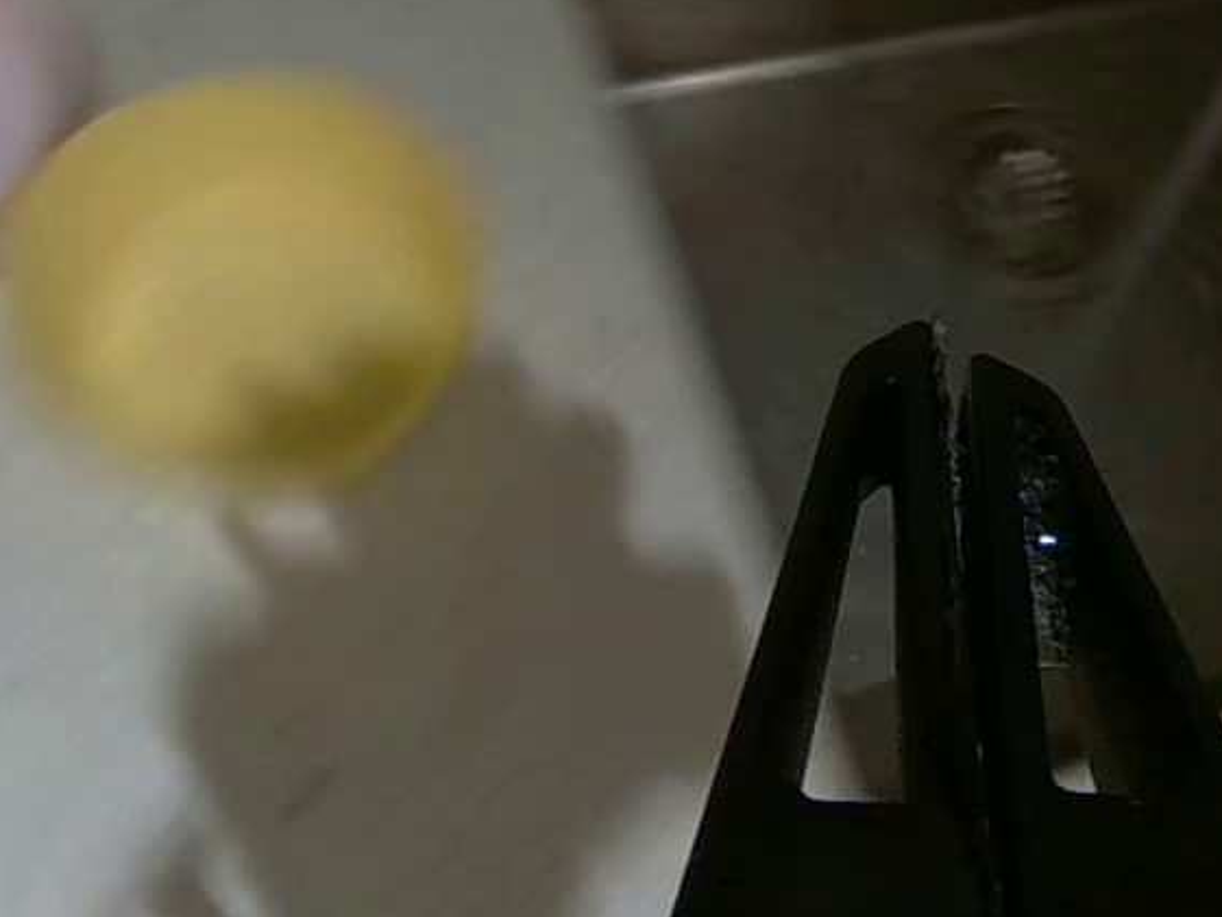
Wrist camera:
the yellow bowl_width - 5in
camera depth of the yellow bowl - 17in
